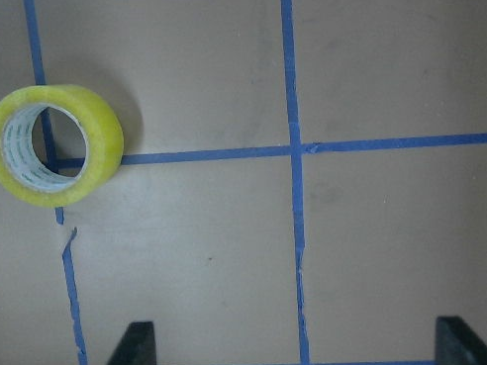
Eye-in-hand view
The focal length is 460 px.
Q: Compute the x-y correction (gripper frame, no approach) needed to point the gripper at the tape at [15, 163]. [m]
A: Left 0.240 m; up 0.031 m
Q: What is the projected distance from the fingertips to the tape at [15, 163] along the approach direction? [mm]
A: 268 mm
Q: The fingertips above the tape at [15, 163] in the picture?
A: No
